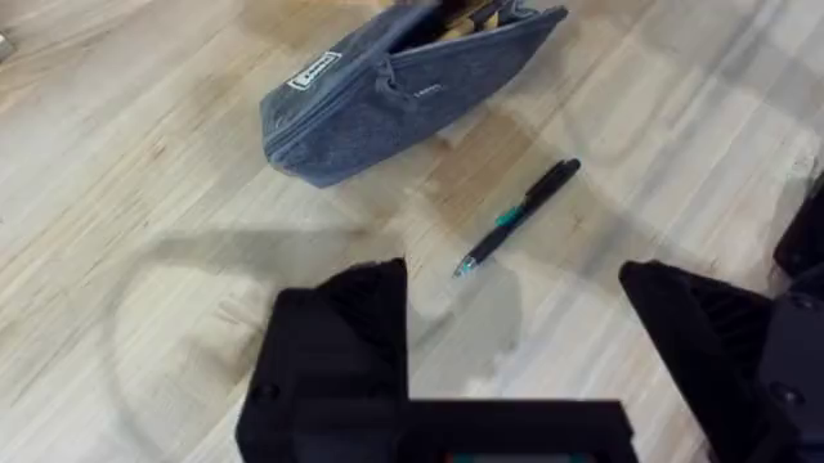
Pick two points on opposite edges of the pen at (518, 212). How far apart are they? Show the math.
Real size ≈ 14.4 cm
Opposite edges: (453, 275), (575, 160)
Size in pixels = √((575 − 453)² + (275 − 160)²) = 168 px
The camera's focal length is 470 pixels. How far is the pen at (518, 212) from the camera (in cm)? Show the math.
Depth = focal length × real size ÷ size in pixels = 470 × 14.4 ÷ 168 = 40.3 cm
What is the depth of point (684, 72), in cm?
44.6
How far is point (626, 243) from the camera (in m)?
0.408
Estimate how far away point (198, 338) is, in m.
0.316
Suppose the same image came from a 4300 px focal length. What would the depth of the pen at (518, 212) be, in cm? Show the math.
Depth = focal length × real size ÷ size in pixels = 4300 × 14.4 ÷ 168 = 368.6 cm
